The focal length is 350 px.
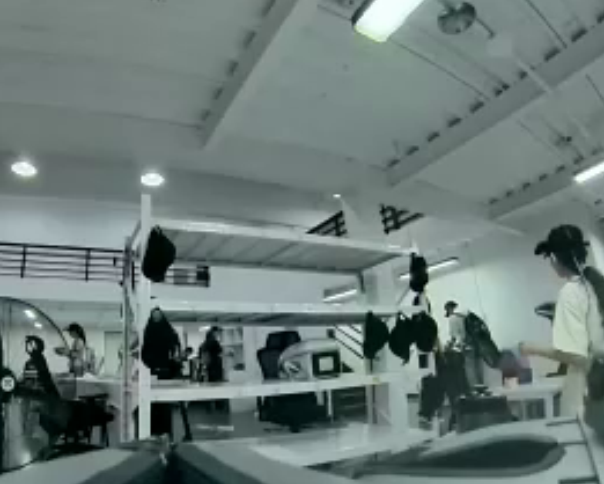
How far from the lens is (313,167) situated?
3201mm

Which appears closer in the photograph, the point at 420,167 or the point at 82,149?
the point at 82,149

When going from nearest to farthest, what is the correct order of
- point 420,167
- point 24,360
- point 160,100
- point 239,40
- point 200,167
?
1. point 24,360
2. point 239,40
3. point 160,100
4. point 200,167
5. point 420,167

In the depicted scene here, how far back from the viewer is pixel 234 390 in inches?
62.37

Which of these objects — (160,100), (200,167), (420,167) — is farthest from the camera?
(420,167)

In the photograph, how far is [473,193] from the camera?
14.560 feet

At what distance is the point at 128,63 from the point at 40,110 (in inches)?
30.03

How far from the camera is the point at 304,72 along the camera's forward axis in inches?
90.42

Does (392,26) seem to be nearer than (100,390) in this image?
Yes

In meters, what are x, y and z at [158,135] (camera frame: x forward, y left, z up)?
(2.401, 1.011, 0.818)

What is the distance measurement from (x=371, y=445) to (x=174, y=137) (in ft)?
8.15

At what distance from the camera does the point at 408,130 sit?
10.222 ft

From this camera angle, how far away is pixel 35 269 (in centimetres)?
567.2

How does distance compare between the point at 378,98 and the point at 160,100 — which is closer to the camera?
the point at 160,100

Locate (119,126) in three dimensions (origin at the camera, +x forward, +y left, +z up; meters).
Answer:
(2.232, 1.253, 0.877)

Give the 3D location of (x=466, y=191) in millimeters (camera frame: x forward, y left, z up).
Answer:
(4329, -1964, 605)

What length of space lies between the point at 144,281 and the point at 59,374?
2.059 feet

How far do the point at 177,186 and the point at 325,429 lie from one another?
5110 millimetres

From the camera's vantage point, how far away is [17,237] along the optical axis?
18.245 ft

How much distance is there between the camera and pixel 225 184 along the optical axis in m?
6.64

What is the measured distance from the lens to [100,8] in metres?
1.45

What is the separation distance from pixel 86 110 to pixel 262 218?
489.8 centimetres

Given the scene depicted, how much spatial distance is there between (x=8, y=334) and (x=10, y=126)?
156.1cm
